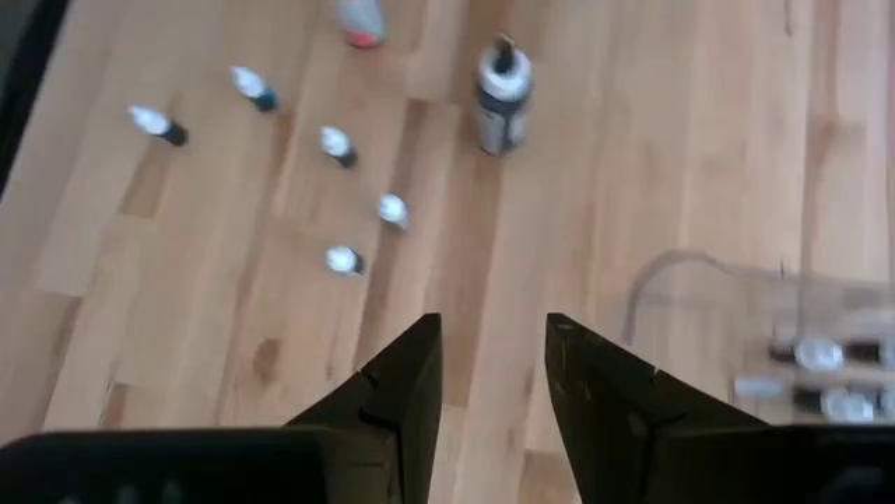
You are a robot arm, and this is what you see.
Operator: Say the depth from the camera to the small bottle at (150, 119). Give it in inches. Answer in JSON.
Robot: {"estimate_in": 13.1}
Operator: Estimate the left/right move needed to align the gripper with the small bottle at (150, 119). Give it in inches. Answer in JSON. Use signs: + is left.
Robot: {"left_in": 9.3}
